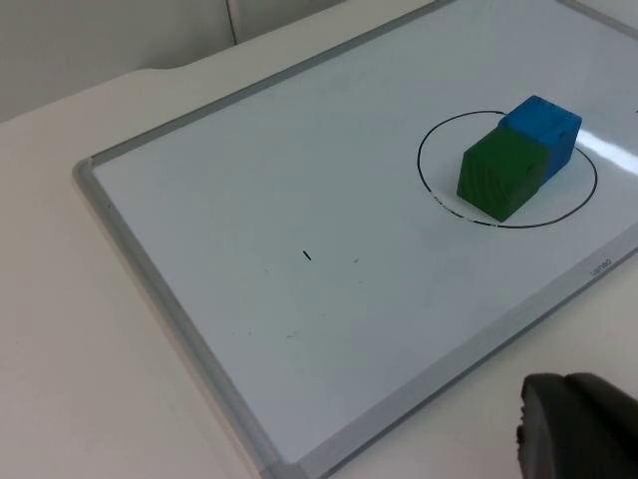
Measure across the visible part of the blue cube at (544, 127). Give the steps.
Physical span ≈ 6.0 cm
Edge pixels: (524, 101), (567, 156)
Span in pixels = √((567 − 524)² + (156 − 101)²) = 70 px
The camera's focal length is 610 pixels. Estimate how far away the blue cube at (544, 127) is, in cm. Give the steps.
Depth = focal length × physical span / span in pixels = 610 × 6.0 / 70 = 52.3 cm
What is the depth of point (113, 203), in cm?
56.4
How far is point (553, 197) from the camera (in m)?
0.527
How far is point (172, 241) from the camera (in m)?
0.526
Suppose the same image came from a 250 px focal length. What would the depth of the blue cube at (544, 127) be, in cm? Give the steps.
Depth = focal length × physical span / span in pixels = 250 × 6.0 / 70 = 21.4 cm
